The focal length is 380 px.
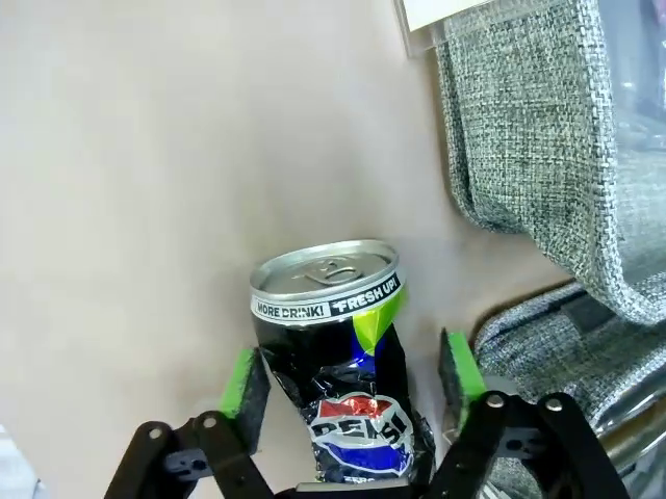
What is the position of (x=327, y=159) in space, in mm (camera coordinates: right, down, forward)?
(-2, -38, 147)

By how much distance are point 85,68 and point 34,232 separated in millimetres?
79

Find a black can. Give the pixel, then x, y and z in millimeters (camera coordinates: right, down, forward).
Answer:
[333, 364], at (0, 35, 117)

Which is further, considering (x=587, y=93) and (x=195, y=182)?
(x=195, y=182)

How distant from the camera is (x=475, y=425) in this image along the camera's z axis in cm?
8.8

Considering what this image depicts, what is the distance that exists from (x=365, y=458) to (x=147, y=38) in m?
0.191

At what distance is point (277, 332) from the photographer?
116mm

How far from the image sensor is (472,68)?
4.50 inches

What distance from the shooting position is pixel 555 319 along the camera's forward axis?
0.158 meters

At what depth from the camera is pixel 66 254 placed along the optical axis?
0.144m

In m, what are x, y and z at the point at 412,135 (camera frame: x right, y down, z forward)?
(0.033, -0.049, 0.147)

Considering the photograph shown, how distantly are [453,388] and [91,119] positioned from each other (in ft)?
0.585

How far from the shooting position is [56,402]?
0.165 meters

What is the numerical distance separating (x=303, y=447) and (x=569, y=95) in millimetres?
197

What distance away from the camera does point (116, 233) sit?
0.475 ft

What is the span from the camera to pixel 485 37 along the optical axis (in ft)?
0.332

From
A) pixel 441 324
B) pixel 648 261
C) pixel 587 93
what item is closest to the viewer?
pixel 587 93

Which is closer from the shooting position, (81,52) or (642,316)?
(642,316)
